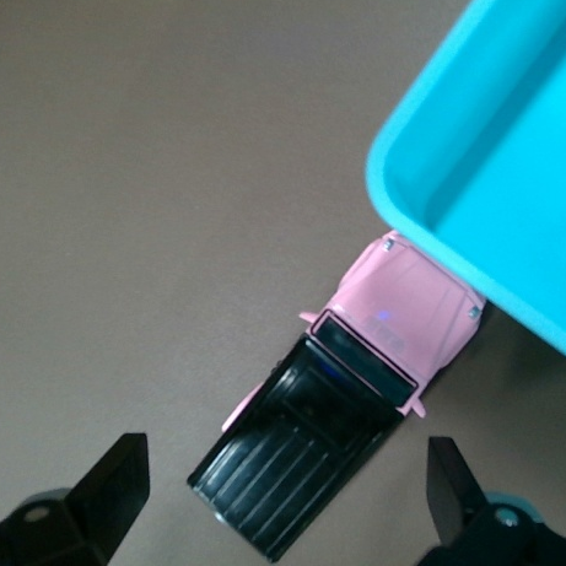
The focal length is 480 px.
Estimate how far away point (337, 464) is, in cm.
16.7
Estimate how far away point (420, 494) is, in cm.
19.1
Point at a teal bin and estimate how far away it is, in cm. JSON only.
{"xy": [543, 160], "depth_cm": 18.0}
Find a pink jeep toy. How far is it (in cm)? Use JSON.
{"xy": [400, 314], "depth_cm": 15.9}
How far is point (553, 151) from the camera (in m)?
0.179
